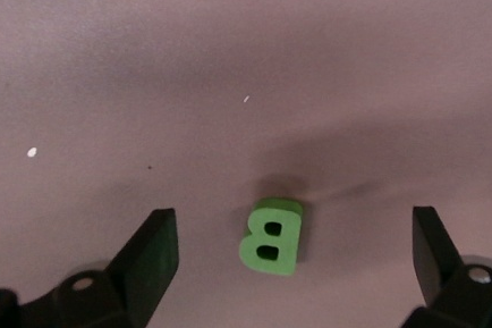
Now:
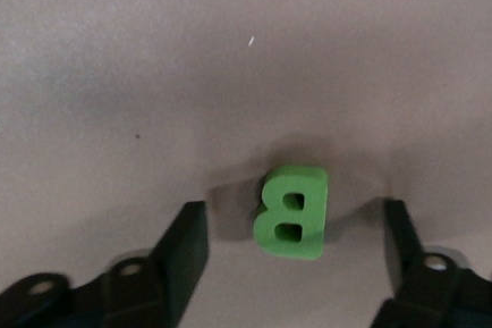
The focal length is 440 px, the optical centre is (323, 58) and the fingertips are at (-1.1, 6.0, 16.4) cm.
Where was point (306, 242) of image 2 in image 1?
[281, 261]
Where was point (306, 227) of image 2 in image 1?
[282, 250]
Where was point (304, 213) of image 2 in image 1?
[281, 239]
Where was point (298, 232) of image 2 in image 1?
[275, 253]
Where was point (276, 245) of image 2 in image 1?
[257, 262]
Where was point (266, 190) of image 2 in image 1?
[251, 217]
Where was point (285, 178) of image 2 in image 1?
[267, 210]
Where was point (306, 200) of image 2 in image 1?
[283, 228]
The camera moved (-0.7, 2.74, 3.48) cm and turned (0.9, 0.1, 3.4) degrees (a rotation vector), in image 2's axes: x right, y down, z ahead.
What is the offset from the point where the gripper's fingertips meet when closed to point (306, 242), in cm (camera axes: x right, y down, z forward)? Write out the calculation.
Match in image 1: (281, 261)
Lens distortion: small
Corrected for the turn = (281, 261) rotated by (-0.9, -0.1, -3.4) degrees = (292, 272)
Shift in y = 272 - 242 = 30 px
Pixels from centre = 272 - 58 = 214 px
Depth = (focal length * move down - pixels from centre * move ahead) / shift = (440 * 2.74 - 214 * 3.48) / 30 = (1205.6 - 744.72) / 30 = 460.88 / 30 = 15.4 cm
Right of the camera = (x - centre x) * depth / focal length = (306 - 323) * 15.4 / 440 = -0.6 cm
Down from the camera = (y - centre y) * depth / focal length = (242 - 58) * 15.4 / 440 = 6.4 cm
From the fingertips = (right, down, depth) - fingertips = (-0.6, 6.4, 15.4) - (-1.1, 6.0, 16.4) = (0.5, 0.4, -1.0) cm
If I closed now, would that point be between the fingertips? yes
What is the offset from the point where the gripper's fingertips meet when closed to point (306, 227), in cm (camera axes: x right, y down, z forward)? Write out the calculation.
Match in image 1: (282, 250)
Lens distortion: small
Corrected for the turn = (282, 250) rotated by (-0.9, -0.1, -3.4) degrees = (293, 260)
Shift in y = 260 - 227 = 33 px
Pixels from centre = 260 - 58 = 202 px
Depth = (focal length * move down - pixels from centre * move ahead) / shift = (440 * 2.74 - 202 * 3.48) / 33 = (1205.6 - 702.96) / 33 = 502.64 / 33 = 15.2 cm
Right of the camera = (x - centre x) * depth / focal length = (306 - 323) * 15.2 / 440 = -0.6 cm
Down from the camera = (y - centre y) * depth / focal length = (227 - 58) * 15.2 / 440 = 5.8 cm
From the fingertips = (right, down, depth) - fingertips = (-0.6, 5.8, 15.2) - (-1.1, 6.0, 16.4) = (0.5, -0.2, -1.2) cm
If I closed now, would that point be between the fingertips? yes
